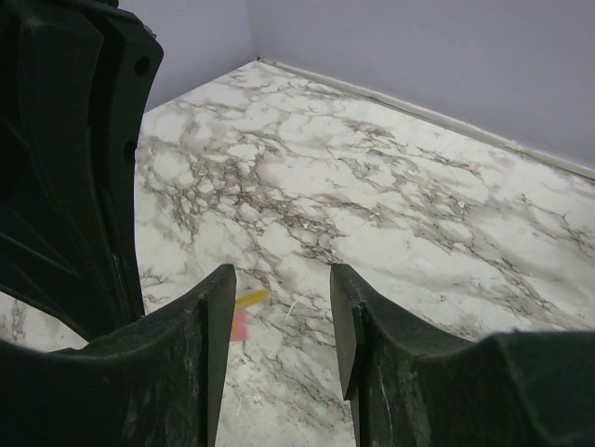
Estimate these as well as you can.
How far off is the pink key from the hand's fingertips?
25.8 centimeters.
